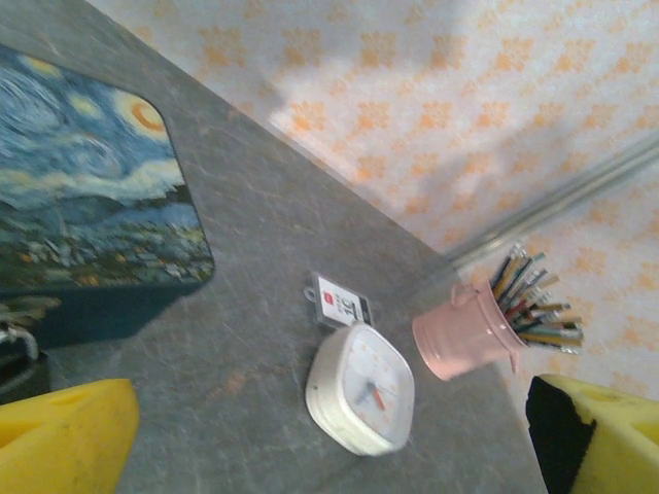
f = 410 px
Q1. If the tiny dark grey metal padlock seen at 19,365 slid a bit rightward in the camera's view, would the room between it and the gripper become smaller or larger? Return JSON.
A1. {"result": "smaller"}

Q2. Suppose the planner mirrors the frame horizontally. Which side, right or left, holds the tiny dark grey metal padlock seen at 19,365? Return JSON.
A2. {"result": "right"}

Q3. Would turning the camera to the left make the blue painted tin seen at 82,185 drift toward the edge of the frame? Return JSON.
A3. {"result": "no"}

